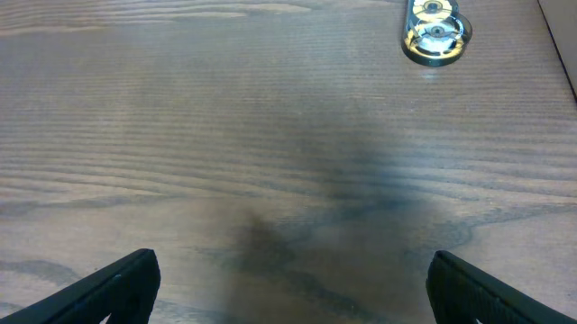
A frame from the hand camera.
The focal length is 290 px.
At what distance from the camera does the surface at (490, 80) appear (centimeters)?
Roughly 20 cm.
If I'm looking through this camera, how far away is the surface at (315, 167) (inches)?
Roughly 8 in.
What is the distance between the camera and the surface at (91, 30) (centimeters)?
Roughly 30 cm.
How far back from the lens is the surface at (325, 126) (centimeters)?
Roughly 21 cm.
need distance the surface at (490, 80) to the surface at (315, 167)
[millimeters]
Roughly 139 mm.
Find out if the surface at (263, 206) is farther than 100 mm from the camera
Yes.
